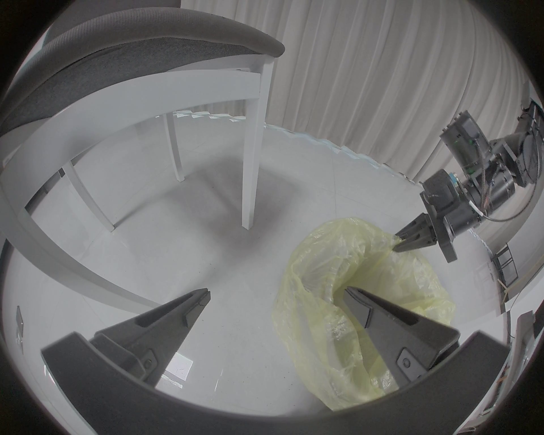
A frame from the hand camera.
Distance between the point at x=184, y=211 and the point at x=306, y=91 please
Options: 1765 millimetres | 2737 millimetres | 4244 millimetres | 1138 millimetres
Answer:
1138 millimetres
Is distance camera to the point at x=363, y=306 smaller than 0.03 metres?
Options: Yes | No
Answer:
No
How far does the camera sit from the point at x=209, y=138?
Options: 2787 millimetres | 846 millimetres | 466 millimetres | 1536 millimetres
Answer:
846 millimetres
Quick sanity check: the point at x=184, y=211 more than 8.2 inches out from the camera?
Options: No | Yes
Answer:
Yes
